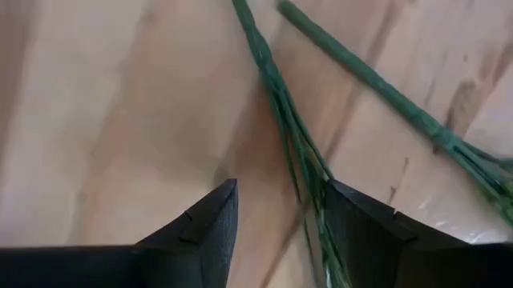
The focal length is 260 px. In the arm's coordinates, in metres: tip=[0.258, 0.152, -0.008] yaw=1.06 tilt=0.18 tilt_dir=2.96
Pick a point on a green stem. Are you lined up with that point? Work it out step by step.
Green stem: at (299, 146)
Where the gripper would land: (284, 188)
Offset right in the picture ~ 0.006 m
Offset up in the picture ~ 0.018 m
Picture right, in the arm's axes = (cos(yaw), sin(yaw)) = (cos(1.06), sin(1.06)) = (0.489, 0.872)
Picture up, in the arm's axes = (-sin(yaw), cos(yaw)) = (-0.872, 0.489)
Move = offset right * picture right + offset up * picture up = 0.006 * (0.489, 0.872) + 0.018 * (-0.872, 0.489) = (-0.013, 0.014) m
Target = tip + move = (0.258, 0.152) + (-0.013, 0.014) = (0.245, 0.166) m
Distance to move = sqrt((-0.013)**2 + 0.014**2) = 0.019 m
Lined up (within 0.02 m)? 0.019 < 0.02, so yes
